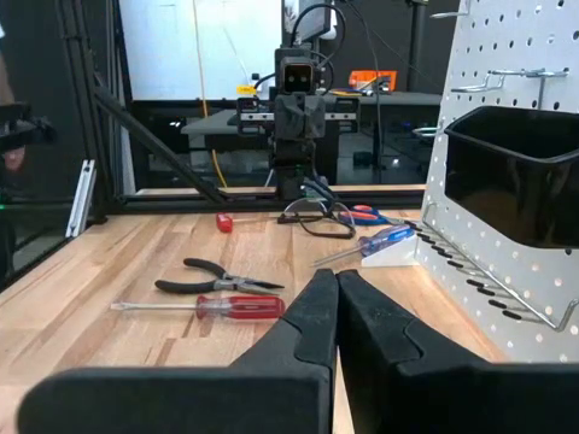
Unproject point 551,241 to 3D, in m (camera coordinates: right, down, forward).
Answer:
(0.124, 0.012, 0.180)

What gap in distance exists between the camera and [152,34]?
2280 mm

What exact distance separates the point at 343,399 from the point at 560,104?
10.97 inches

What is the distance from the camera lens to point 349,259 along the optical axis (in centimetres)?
53.7

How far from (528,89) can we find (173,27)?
233.7 centimetres

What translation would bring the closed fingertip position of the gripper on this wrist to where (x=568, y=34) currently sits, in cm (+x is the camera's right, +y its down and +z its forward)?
(19.4, -15.5, 17.4)

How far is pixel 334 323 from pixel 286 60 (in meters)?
0.538

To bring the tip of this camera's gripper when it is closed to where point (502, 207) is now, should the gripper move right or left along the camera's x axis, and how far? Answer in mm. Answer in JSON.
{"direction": "right", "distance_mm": 98}

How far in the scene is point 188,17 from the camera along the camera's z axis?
2.233m

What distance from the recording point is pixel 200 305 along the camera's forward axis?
16.90 inches

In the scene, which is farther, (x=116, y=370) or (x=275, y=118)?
(x=275, y=118)

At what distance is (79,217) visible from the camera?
2.179 feet

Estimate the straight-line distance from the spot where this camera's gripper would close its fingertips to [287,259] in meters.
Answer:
0.433

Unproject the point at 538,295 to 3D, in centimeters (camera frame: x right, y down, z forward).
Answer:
(19.7, 6.3, 30.1)

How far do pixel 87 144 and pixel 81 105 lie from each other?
6.6cm

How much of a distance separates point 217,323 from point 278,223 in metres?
0.297

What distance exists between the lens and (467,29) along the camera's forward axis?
41.8 cm

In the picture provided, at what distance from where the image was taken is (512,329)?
12.96 inches

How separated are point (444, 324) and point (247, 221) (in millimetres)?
391

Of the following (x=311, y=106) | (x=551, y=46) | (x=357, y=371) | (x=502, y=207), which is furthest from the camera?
(x=311, y=106)

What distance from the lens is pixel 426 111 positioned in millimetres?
1086

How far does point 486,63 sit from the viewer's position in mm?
382

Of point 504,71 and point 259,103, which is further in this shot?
point 259,103

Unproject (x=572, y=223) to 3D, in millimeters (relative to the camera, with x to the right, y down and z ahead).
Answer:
(132, 3, 177)

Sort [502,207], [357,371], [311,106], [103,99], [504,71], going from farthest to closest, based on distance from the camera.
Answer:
[103,99] → [311,106] → [504,71] → [502,207] → [357,371]

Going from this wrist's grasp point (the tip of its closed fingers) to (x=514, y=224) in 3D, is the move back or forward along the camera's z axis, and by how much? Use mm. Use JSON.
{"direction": "forward", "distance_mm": 83}

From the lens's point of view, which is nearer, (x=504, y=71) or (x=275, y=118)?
(x=504, y=71)
